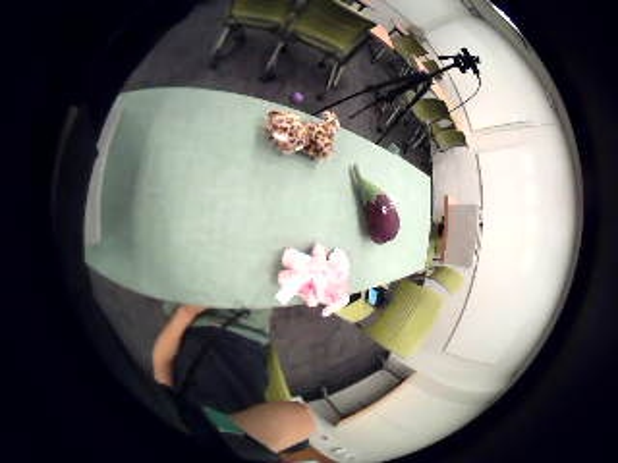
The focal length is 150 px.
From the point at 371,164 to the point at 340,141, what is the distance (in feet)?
0.383

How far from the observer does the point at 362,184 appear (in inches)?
13.78

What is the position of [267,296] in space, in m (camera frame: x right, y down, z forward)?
(-0.097, 0.155, 0.279)

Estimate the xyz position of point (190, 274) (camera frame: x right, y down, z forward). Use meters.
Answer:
(-0.224, 0.095, 0.203)

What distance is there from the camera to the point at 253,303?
26.2 cm

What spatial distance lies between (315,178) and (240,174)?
0.156 m

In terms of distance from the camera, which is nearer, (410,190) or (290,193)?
(290,193)

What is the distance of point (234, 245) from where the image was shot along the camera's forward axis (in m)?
0.246

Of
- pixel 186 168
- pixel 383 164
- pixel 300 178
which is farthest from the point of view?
pixel 383 164

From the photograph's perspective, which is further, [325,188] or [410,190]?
[410,190]

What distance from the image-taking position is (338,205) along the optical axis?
1.121ft

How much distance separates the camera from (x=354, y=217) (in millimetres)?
362

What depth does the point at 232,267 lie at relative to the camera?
0.802ft

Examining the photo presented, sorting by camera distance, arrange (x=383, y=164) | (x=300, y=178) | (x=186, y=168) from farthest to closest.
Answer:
(x=383, y=164)
(x=300, y=178)
(x=186, y=168)

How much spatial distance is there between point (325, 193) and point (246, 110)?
25.1cm

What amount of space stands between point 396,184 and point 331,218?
29.3cm

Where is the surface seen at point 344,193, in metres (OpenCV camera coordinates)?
(0.076, -0.071, 0.348)

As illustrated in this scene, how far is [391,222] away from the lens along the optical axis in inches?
13.05

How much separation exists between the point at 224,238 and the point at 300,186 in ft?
0.587

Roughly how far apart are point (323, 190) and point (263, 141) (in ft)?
0.535

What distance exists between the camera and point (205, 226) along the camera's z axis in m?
0.219

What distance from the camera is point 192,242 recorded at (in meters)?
0.206
